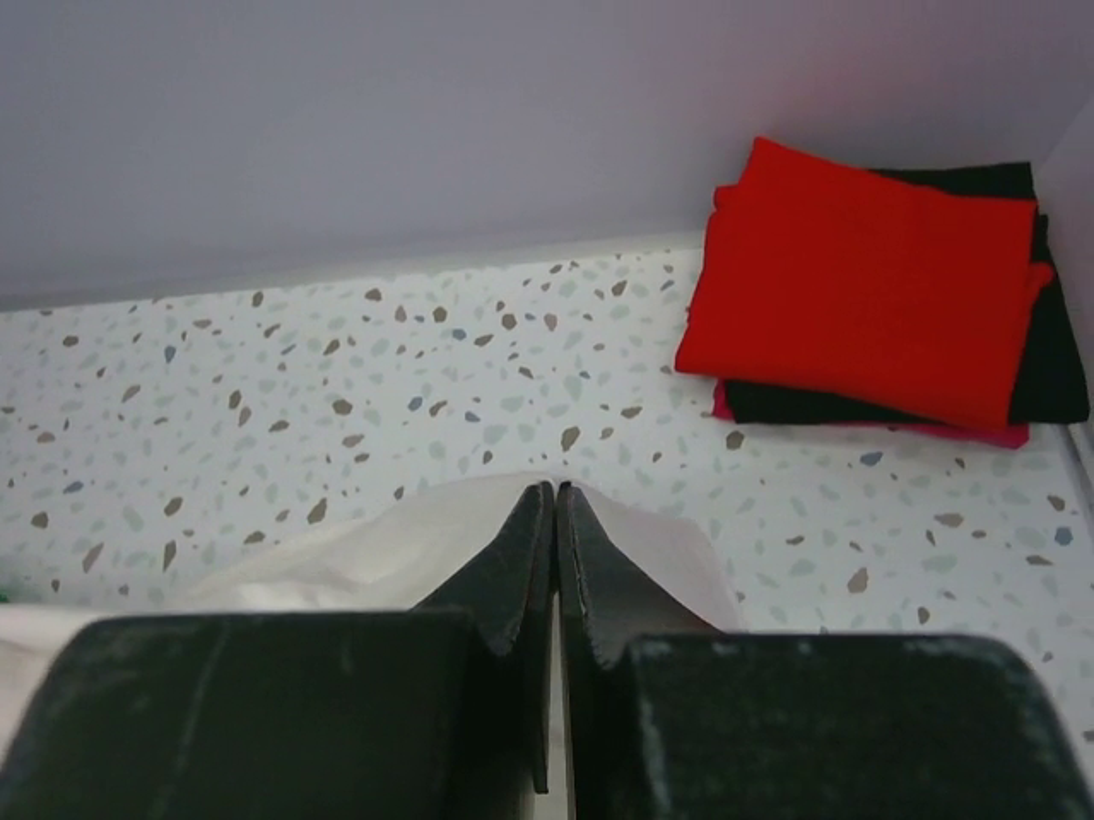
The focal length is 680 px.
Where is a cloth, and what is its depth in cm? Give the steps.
Pixel: (857, 274)
Opposite edges: (706, 251), (1026, 324)
Apparent size = sqrt((1026 - 706)**2 + (324 - 251)**2) = 328 px
Physical size ~ 24.4 cm
Distance = focal length * physical size / apparent size = 680 * 24.4 / 328 = 50.6 cm
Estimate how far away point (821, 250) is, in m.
0.543
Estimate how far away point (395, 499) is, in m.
0.581
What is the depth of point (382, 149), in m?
0.590
